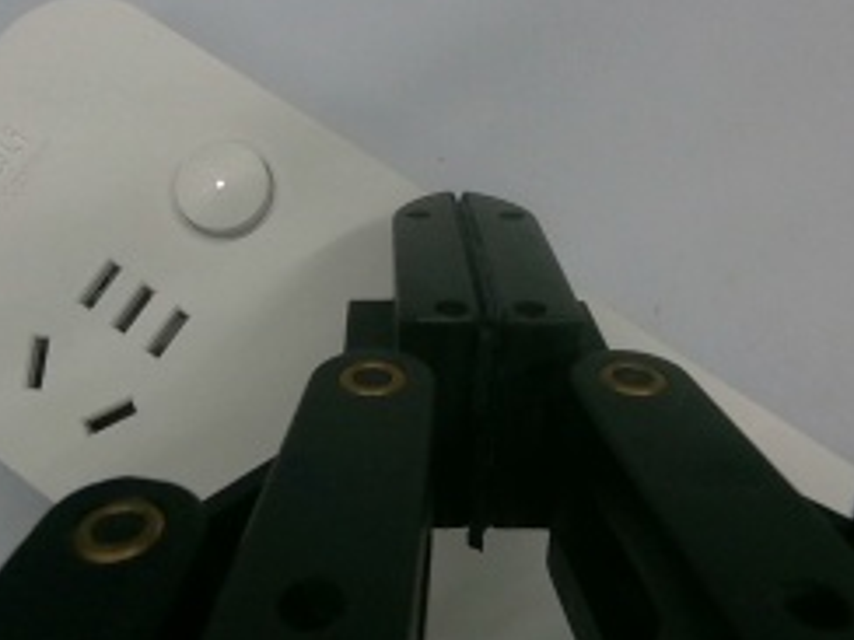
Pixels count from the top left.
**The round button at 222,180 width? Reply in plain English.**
In reality, the round button at 222,180 is 0.6 inches wide.

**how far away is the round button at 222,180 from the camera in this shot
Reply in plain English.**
The picture puts the round button at 222,180 at a depth of 4.5 inches.

